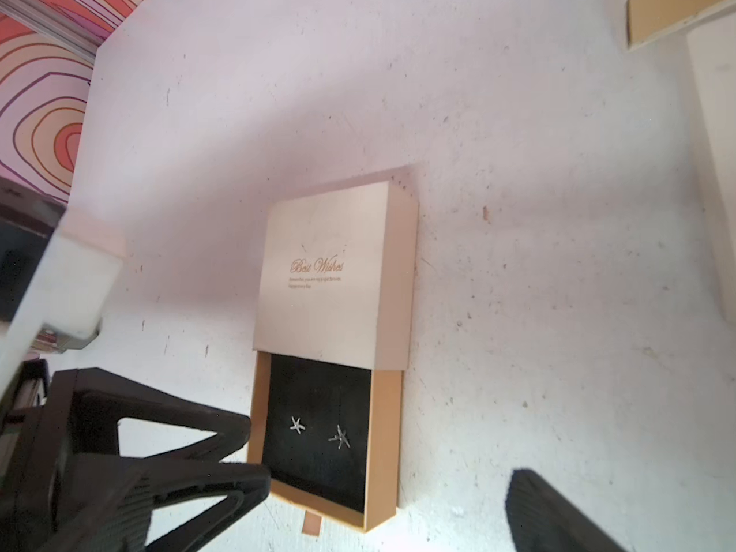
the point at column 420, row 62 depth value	260 millimeters
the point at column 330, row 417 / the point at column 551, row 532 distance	161 millimeters
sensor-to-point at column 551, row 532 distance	84 millimeters
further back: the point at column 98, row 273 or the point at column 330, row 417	the point at column 330, row 417
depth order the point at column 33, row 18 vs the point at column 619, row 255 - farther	the point at column 33, row 18
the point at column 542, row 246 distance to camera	199 millimeters
